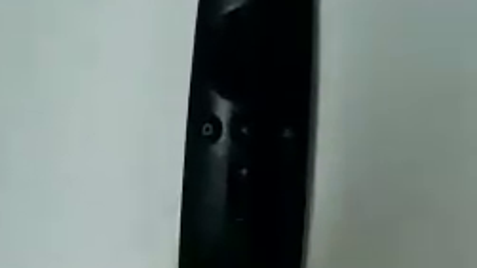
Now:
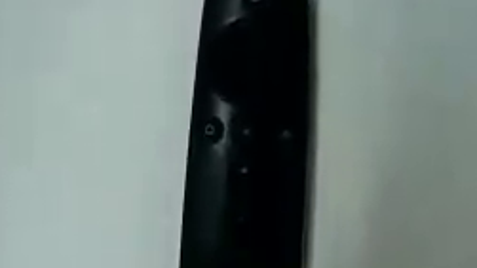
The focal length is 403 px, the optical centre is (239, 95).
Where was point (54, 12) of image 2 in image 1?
[367, 54]
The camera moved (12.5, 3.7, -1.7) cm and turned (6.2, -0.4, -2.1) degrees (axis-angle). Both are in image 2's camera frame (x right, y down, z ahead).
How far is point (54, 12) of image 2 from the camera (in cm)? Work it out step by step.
In image 1: (367, 54)
Lens distortion: too large to triangulate
Estimated depth ≈ 15.5 cm
